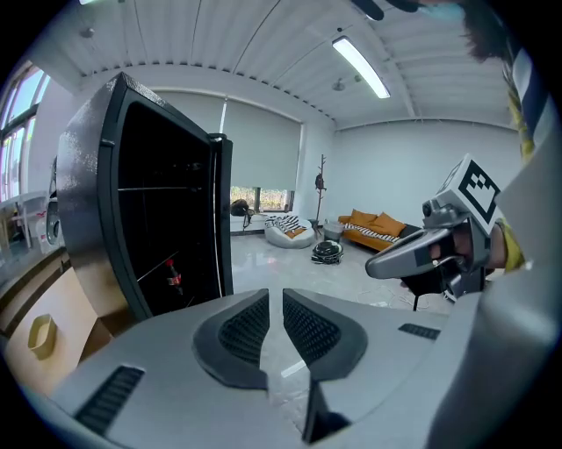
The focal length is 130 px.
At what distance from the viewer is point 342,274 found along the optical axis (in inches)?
59.22

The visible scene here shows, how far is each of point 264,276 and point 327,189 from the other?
2964 mm

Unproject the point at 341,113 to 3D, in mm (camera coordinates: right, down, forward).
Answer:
(1457, -2690, 2475)

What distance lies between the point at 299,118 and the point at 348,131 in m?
1.38

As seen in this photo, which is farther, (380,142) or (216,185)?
(380,142)

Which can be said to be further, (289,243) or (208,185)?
(289,243)

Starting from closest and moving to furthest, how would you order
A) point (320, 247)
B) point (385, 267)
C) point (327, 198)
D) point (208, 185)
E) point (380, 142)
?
point (385, 267), point (208, 185), point (320, 247), point (380, 142), point (327, 198)

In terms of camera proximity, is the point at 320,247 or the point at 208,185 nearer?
the point at 208,185

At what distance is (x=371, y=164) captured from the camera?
250.7cm

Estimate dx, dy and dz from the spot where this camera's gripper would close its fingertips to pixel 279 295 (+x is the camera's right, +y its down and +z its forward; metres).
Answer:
(-0.018, 0.577, 0.985)

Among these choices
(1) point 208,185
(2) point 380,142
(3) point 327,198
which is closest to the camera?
(1) point 208,185

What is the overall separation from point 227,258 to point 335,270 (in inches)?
58.60

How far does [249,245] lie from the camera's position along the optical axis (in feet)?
6.84

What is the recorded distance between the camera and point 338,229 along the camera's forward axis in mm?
2447

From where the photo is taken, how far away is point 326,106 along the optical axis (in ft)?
7.74

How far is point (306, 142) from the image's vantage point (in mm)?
2745

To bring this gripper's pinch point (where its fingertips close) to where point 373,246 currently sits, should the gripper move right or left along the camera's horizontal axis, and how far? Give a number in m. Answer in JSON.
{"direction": "right", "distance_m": 1.652}

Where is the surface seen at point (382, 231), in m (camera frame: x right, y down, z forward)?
(1.877, 0.139, 2.096)

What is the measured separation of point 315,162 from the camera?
9.935ft

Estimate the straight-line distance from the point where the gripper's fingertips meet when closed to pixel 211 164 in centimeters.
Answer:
45.1

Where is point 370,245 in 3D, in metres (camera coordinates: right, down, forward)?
(1.626, 0.393, 2.131)

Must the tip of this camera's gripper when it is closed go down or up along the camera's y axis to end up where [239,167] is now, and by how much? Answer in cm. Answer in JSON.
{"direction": "up", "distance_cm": 110.8}

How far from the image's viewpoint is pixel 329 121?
9.479ft

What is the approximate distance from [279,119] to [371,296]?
134.13 inches

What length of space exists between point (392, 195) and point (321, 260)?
2144mm

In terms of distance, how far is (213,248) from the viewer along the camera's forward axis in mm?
461

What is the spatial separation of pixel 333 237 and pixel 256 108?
9.820 feet
